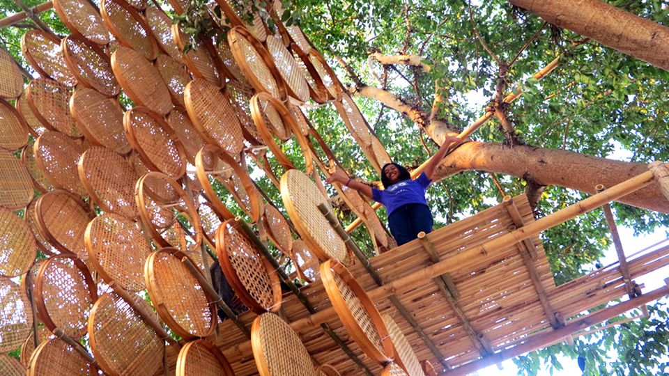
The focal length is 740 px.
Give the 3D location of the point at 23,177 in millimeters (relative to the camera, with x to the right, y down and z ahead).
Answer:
(-1578, -55, 3754)

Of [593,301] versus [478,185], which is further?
[478,185]

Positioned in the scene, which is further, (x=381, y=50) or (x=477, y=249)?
(x=381, y=50)

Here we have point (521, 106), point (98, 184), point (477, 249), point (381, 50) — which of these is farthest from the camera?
point (381, 50)

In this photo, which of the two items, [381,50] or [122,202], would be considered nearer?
[122,202]

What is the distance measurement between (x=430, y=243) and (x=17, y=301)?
1822 millimetres

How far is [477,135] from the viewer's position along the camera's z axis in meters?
6.55

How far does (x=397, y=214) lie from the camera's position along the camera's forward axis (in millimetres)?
3867

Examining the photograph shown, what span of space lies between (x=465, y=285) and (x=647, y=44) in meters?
1.30

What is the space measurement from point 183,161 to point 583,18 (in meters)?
1.98

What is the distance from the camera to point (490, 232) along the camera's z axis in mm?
2953

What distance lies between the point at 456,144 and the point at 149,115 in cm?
197

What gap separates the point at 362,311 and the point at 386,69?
4.45 m

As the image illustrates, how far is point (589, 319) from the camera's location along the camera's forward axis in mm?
3191

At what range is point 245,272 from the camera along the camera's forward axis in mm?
2807

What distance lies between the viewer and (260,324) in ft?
8.19

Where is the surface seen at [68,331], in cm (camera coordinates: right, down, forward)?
(-111, 60, 308)

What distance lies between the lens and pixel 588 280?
10.3 ft

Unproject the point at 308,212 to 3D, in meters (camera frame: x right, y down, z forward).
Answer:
(-0.10, 0.09, 2.73)

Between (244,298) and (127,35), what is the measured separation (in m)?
1.85

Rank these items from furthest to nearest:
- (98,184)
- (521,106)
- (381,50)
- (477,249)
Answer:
1. (381,50)
2. (521,106)
3. (98,184)
4. (477,249)

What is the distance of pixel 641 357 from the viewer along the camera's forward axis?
4578 millimetres

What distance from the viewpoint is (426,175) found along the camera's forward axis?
4.02m
